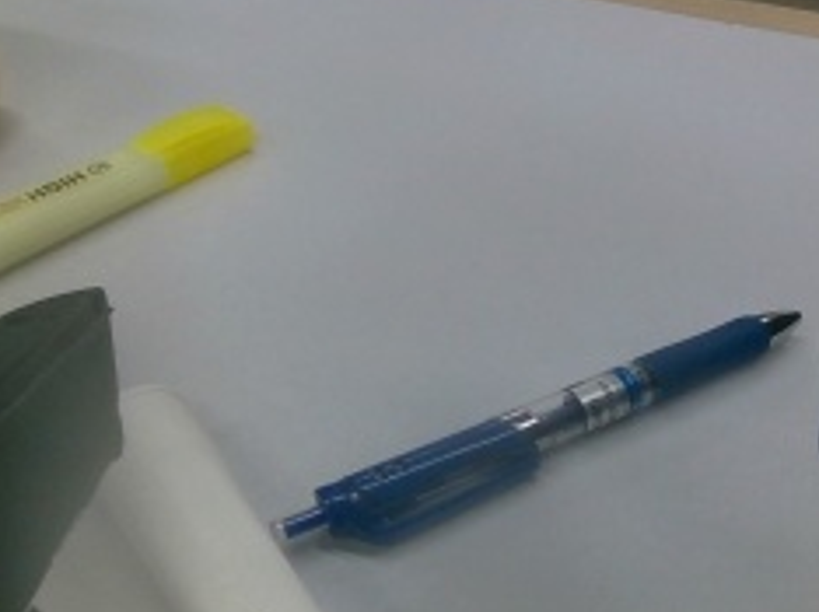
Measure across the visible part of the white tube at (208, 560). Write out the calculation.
Physical size ≈ 2.2 cm
Opposite edges: (161, 592), (263, 525)
Apparent size = sqrt((263 - 161)^2 + (592 - 525)^2) = 122 px
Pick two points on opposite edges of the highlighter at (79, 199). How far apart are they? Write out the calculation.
Physical size ≈ 2.0 cm
Opposite edges: (67, 171), (91, 225)
Apparent size = sqrt((91 - 67)^2 + (225 - 171)^2) = 59 px
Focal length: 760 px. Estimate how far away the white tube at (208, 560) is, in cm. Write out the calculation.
Depth = focal length * physical size / apparent size = 760 * 2.2 / 122 = 13.7 cm
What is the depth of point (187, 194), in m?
0.264
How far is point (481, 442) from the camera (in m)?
0.170
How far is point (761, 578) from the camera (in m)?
0.154
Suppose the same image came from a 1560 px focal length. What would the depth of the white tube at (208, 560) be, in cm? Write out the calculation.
Depth = focal length * physical size / apparent size = 1560 * 2.2 / 122 = 28.1 cm
